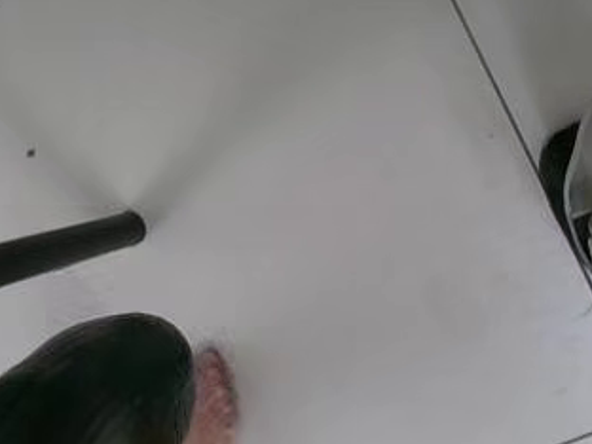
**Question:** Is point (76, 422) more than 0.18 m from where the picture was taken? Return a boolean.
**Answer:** False

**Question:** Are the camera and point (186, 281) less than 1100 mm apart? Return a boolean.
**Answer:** True

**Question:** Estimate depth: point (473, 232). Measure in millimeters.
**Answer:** 577 mm.

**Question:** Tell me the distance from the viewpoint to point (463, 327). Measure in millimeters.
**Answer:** 591 mm.

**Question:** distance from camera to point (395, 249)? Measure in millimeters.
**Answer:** 594 mm.

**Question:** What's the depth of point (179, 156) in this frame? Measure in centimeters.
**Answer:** 62.3 cm.

